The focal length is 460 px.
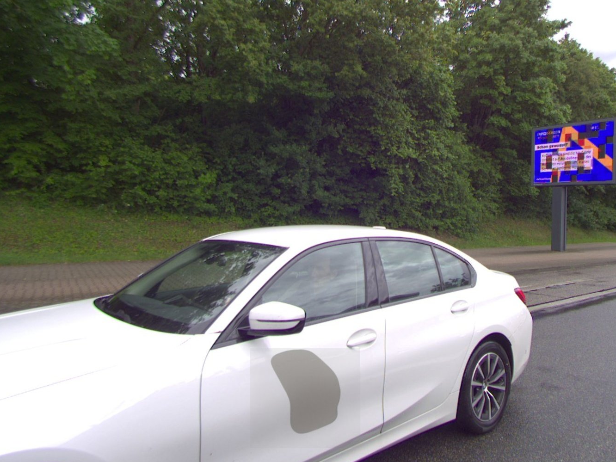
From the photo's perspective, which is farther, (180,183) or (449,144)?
(449,144)

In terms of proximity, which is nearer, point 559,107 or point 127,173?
point 127,173

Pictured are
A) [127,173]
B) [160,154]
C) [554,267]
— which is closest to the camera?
[554,267]

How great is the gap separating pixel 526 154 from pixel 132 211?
24528 millimetres

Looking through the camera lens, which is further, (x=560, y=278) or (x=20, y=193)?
(x=20, y=193)

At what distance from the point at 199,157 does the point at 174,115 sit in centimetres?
387

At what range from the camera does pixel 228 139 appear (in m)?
17.1

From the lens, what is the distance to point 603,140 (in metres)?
18.8

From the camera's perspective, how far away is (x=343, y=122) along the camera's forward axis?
1833 centimetres

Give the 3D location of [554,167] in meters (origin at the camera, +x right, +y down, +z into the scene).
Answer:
(11.64, -2.89, 20.68)

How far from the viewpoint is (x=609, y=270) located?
13915 mm

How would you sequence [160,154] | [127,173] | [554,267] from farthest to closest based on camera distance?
[160,154] → [127,173] → [554,267]

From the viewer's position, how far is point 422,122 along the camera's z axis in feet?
62.9

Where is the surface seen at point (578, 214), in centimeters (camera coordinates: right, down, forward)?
(1963, -111, 3173)

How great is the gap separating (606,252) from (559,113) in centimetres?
857

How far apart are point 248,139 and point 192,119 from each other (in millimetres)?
2560

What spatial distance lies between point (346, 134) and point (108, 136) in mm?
8428

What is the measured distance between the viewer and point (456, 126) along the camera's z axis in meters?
23.7

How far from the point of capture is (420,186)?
2213cm

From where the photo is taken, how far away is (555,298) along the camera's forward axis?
347 inches

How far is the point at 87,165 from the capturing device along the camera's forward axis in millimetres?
17225

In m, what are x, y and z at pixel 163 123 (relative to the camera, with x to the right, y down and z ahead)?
(-5.62, -4.07, 18.45)

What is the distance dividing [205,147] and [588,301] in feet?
46.8
